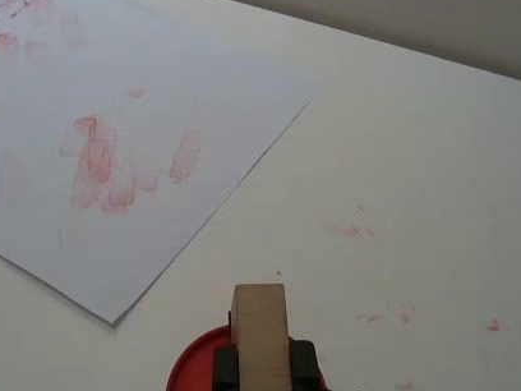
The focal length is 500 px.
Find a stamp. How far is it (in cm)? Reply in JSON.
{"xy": [262, 349], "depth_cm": 16.5}
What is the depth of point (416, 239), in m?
0.26
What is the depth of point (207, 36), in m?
0.33
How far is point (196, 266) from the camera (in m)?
0.24
